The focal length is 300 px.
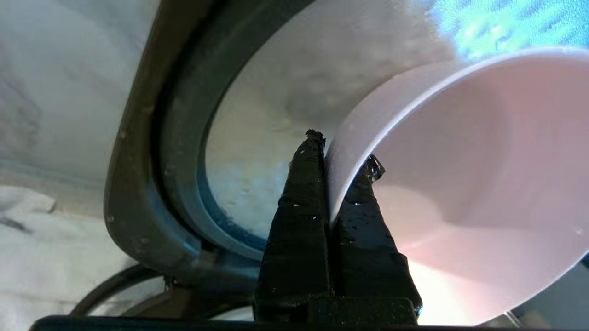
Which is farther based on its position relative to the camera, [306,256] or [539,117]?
[539,117]

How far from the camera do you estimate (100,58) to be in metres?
0.262

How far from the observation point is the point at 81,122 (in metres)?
0.290

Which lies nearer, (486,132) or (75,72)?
(486,132)

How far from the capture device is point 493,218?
0.554 feet

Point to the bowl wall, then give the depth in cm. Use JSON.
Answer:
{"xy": [460, 152], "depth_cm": 16.8}

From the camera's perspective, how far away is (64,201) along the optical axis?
334mm

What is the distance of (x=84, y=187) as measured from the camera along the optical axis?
13.10 inches

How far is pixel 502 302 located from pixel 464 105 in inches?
4.11

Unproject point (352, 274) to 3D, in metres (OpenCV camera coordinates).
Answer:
(0.015, 0.026, 0.075)

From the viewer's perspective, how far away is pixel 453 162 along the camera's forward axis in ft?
0.562

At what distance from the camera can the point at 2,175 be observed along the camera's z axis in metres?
0.302

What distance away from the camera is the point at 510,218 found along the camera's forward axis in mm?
163

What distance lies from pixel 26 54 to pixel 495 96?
13.67 inches

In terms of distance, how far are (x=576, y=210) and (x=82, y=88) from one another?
37.1 cm

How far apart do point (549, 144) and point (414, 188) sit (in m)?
0.068

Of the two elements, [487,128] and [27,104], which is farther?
[27,104]

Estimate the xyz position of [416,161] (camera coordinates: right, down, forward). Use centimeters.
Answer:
(7.0, -0.5, 17.1)
